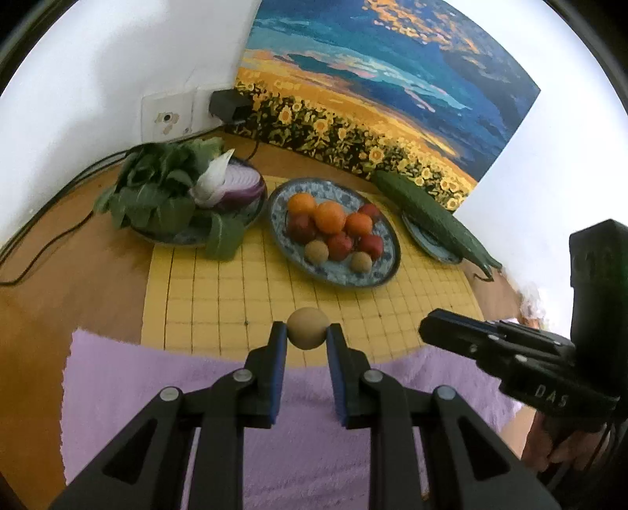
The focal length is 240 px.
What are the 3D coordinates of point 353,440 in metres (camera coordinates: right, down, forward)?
(0.040, 0.140, 0.156)

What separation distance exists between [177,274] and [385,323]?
0.715 feet

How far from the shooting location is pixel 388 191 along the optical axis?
1.127ft

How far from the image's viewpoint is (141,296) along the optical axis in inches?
7.03

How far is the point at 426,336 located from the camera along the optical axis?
5.15 inches

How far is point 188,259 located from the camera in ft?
0.70

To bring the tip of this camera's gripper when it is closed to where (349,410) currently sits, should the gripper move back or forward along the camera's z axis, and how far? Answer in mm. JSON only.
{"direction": "back", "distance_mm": 64}

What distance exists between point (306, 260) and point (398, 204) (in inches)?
7.98

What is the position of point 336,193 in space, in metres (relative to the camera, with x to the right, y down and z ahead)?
(0.047, -0.107, 0.332)

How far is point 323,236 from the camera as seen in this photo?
0.25 meters

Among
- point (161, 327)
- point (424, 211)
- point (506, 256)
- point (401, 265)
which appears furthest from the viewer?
point (506, 256)

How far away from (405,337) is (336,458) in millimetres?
150

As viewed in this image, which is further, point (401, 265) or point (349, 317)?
point (401, 265)

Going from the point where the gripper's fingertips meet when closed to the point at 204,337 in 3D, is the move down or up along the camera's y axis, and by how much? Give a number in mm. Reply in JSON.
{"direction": "down", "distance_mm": 22}

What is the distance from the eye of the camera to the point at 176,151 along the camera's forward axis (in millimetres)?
168

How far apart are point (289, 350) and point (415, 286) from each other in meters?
0.19

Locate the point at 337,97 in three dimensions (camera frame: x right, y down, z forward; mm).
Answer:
(53, -271, 311)

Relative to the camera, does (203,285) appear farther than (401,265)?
No

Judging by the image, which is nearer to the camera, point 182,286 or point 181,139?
point 182,286

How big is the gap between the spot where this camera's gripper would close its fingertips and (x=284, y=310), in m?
0.09

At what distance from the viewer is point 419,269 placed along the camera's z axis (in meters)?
0.32

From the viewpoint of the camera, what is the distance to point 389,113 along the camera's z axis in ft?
1.03

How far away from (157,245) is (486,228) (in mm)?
603

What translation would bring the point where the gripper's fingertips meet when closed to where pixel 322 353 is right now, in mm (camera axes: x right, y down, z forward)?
(17, 42, 75)

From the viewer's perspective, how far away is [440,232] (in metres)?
0.34

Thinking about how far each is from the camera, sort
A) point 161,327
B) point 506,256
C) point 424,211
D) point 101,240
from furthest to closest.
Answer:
point 506,256
point 424,211
point 101,240
point 161,327

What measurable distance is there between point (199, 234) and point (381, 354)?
0.717ft
